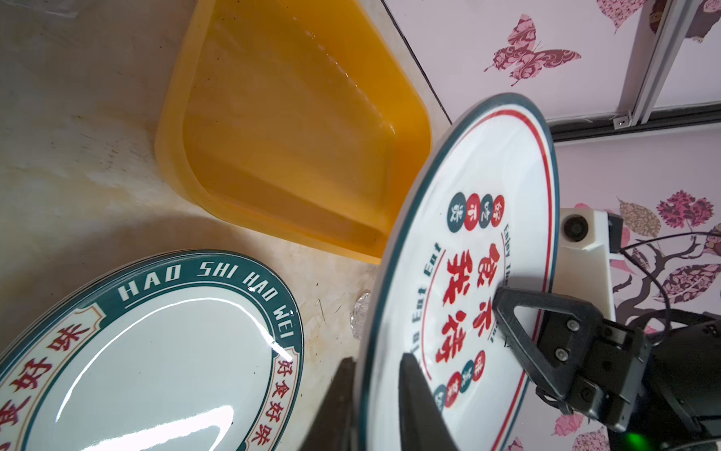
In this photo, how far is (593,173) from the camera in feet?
2.27

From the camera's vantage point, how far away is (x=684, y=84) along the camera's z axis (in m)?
0.54

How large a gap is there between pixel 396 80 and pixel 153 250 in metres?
0.34

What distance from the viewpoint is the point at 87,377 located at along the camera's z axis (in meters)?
0.18

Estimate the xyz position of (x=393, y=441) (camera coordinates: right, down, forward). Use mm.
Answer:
(12, 69, 96)

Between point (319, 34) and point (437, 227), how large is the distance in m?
0.30

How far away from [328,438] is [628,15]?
2.434 ft

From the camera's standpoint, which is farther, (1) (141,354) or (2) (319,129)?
(2) (319,129)

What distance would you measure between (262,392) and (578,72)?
0.82 m

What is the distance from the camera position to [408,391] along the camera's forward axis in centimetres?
7.6

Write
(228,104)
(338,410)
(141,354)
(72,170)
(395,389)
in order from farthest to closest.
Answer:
(228,104) → (141,354) → (72,170) → (395,389) → (338,410)

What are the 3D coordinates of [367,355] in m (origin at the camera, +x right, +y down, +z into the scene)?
(0.002, 0.033, 0.077)

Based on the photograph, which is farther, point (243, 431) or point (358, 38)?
point (358, 38)

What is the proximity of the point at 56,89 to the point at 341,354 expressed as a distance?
35.8 centimetres

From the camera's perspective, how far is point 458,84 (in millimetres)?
682

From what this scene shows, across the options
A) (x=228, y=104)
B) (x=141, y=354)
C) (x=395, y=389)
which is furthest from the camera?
(x=228, y=104)

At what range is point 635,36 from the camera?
1.594ft

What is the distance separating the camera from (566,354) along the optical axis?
0.611 feet

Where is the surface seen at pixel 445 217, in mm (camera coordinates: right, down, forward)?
(37, -4, 118)

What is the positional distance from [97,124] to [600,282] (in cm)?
37.8

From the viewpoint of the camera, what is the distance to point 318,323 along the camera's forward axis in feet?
1.15

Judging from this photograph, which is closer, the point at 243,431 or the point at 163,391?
the point at 163,391

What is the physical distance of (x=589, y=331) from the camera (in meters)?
0.19
